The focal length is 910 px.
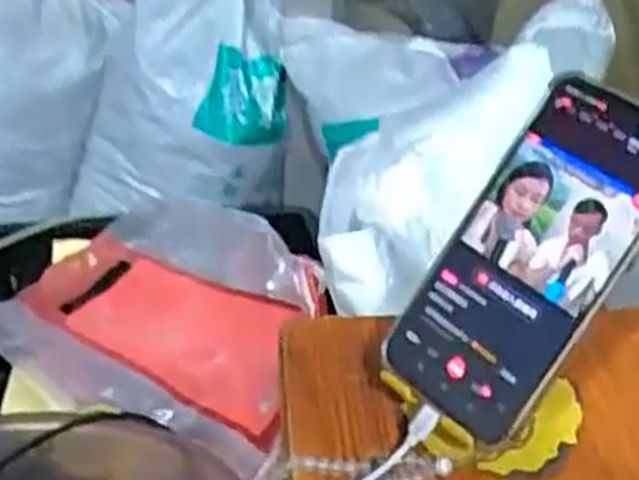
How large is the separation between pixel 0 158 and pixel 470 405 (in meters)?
0.980

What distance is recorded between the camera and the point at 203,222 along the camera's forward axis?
3.431 ft

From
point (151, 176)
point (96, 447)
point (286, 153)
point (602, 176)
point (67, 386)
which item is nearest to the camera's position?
point (602, 176)

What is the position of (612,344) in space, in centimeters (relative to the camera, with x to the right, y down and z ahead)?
(16.5, 5.9, 50.8)

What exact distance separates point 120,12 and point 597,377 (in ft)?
3.230

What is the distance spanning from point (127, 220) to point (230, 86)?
0.209 meters

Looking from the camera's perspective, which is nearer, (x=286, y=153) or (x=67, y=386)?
(x=67, y=386)

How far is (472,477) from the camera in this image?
43.5 cm

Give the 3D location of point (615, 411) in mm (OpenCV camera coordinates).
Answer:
(154, 89, 471)

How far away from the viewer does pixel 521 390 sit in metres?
0.407

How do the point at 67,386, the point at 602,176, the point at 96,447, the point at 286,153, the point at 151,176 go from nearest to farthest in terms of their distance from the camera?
the point at 602,176, the point at 96,447, the point at 67,386, the point at 286,153, the point at 151,176

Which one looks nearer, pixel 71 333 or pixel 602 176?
pixel 602 176

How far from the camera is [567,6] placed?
1137mm

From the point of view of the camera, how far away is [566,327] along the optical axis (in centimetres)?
39.8

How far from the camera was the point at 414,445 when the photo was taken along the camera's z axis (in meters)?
0.436

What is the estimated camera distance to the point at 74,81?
4.007ft

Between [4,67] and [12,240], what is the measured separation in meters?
0.266

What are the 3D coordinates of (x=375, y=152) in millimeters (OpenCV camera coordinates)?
(48, -76, 786)

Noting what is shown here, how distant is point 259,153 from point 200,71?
0.410ft

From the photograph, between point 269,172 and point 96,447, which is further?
point 269,172

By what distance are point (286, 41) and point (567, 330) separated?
2.641 ft

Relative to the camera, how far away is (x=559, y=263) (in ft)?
1.353

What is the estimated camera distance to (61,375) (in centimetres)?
93.0
